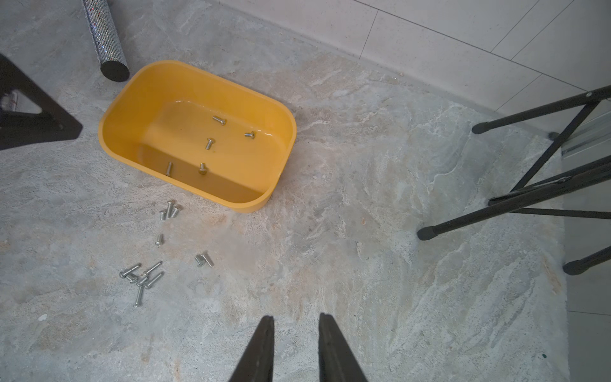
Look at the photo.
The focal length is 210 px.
TCP lateral offset to the loose screws at pixel x=142, y=279 = Left by 210 mm.
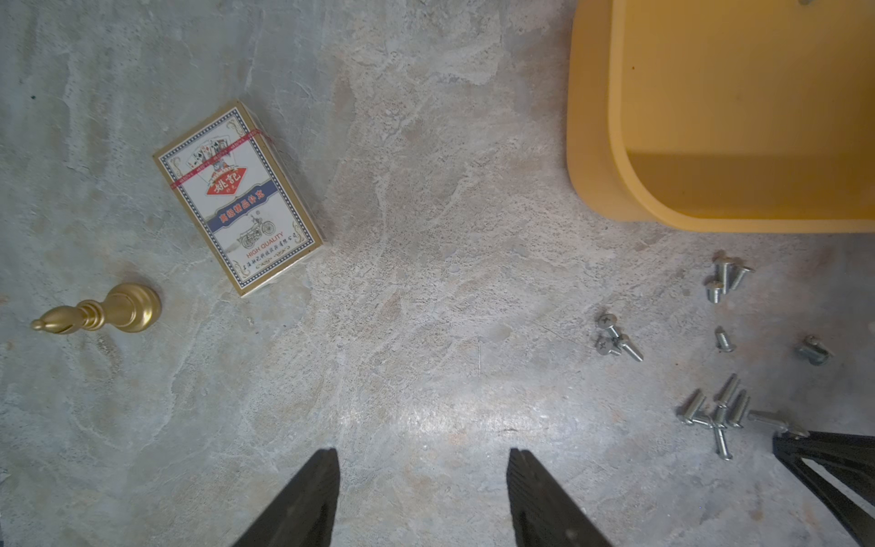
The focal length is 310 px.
TCP lateral offset to the playing-card box at pixel x=239, y=198 = Left by 106 mm.
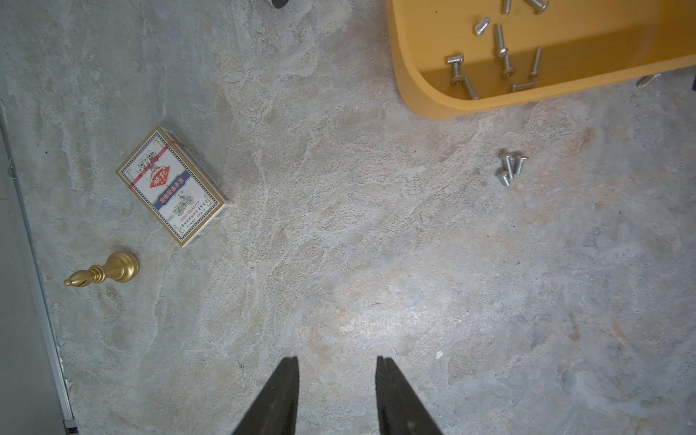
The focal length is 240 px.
TCP lateral offset to the card pack at pixel x=172, y=186 = Left by 151 mm.
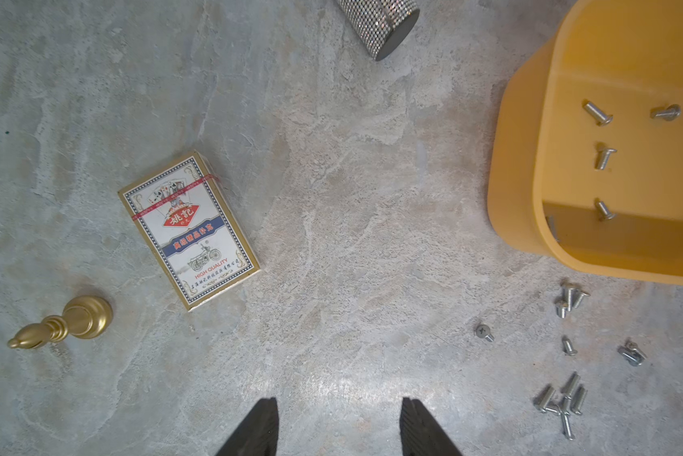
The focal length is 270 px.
TCP lateral offset to the screws at pixel x=564, y=399 = Right by 200 mm.
